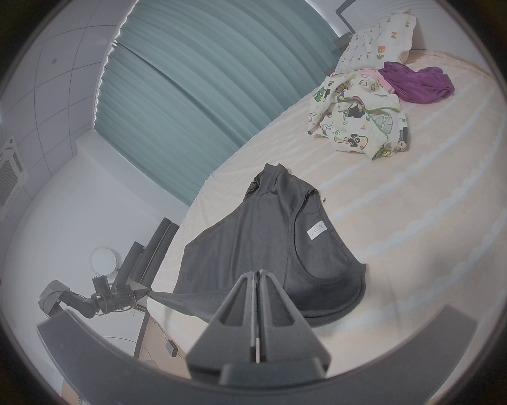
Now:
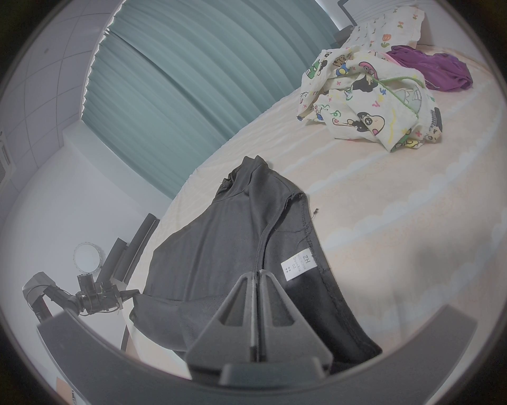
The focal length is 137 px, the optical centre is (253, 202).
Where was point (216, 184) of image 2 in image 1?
[241, 187]
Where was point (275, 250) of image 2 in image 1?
[302, 226]
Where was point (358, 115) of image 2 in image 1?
[351, 135]
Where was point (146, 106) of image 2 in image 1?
[160, 116]
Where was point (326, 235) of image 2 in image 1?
[331, 212]
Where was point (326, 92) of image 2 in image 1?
[330, 113]
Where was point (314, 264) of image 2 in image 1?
[326, 228]
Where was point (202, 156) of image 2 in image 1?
[215, 162]
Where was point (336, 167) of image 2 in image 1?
[336, 172]
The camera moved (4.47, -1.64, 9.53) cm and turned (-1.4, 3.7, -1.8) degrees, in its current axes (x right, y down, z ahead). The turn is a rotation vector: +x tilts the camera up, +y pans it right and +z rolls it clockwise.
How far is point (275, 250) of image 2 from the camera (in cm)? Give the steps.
In image 1: (302, 226)
Lens distortion: small
Without the rotation = (302, 226) rotated by (1.4, -3.7, 1.8) degrees = (291, 223)
Disparity in y = 223 - 250 = -27 px
Pixels from centre = 223 - 202 = 21 px
Depth = (focal length * move down - pixels from centre * move ahead) / disparity = (137 * (-1.64) - 21 * 9.53) / (-27) = (-224.68 - 200.13) / (-27) = -424.81 / (-27) = 15.7 cm
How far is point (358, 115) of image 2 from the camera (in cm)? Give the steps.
In image 1: (351, 135)
Lens distortion: too large to triangulate
Depth by eye: about 13.6 cm
